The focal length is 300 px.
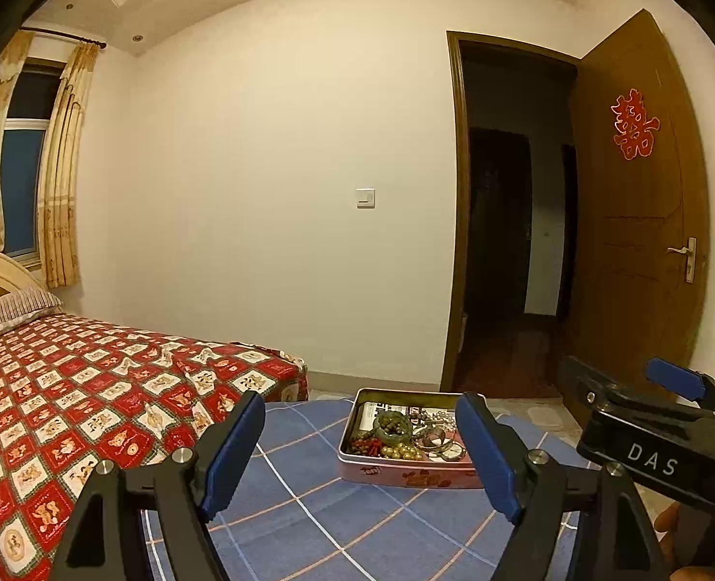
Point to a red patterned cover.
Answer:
[65, 397]

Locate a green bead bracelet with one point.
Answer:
(392, 424)

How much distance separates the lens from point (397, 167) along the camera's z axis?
1340 millimetres

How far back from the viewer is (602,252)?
111.2 centimetres

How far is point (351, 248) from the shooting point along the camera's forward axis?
145.3 centimetres

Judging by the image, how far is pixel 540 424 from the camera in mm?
1206

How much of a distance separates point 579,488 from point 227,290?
69.41 inches

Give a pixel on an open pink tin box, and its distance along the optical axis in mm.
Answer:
(406, 476), 293 mm

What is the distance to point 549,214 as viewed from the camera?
2.602 metres

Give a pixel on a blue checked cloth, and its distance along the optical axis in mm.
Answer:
[336,538], 223 mm

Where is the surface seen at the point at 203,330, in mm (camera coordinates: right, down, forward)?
(-980, 238, 1703)

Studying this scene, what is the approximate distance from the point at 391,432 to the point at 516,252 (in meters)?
2.938

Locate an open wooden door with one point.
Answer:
[641, 213]

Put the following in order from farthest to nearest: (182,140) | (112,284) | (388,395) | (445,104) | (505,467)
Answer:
1. (112,284)
2. (182,140)
3. (445,104)
4. (388,395)
5. (505,467)

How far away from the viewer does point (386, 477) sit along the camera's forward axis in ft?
0.979

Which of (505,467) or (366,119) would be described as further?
(366,119)

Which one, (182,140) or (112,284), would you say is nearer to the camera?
(182,140)

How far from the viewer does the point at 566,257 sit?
262.6 centimetres

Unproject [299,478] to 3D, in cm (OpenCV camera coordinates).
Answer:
(-7.2, 22.9, 30.8)

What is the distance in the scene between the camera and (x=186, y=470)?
59mm

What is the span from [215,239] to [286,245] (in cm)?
45.9

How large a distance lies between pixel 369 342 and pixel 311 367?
1.206ft
